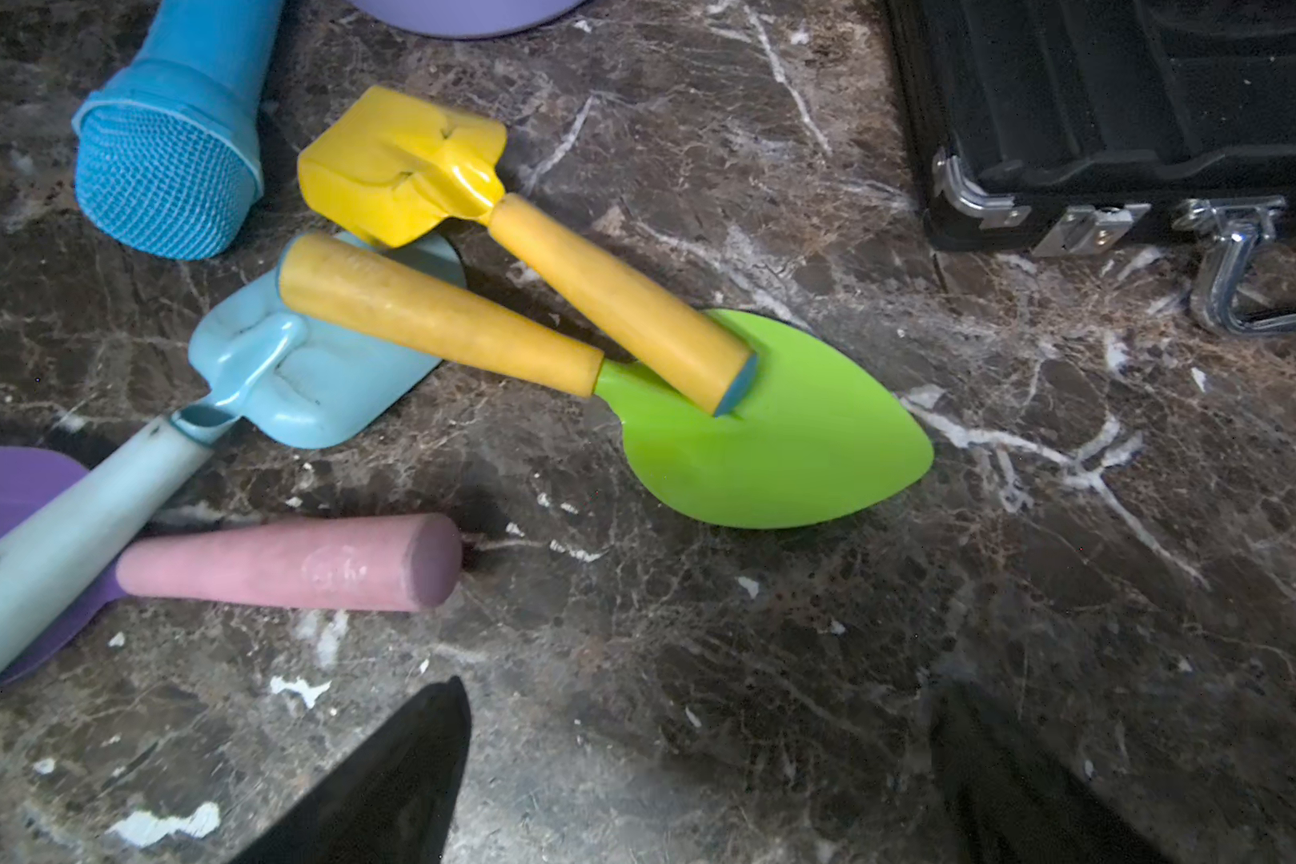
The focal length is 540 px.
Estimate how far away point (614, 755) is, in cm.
16.3
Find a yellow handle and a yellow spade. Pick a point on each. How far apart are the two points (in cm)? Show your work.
Yellow handle: pixel (351, 288), depth ≈ 17.0 cm
Yellow spade: pixel (399, 165), depth ≈ 19.4 cm
Gap in the image plane ≈ 4.6 cm
Depth gap = 19.4 − 17.0 = 2.4 cm
Straight-line distance = √(gap in the image plane² + depth gap²) = √(4.6² + 2.4²) = 5.2 cm
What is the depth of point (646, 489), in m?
0.188
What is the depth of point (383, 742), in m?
0.077
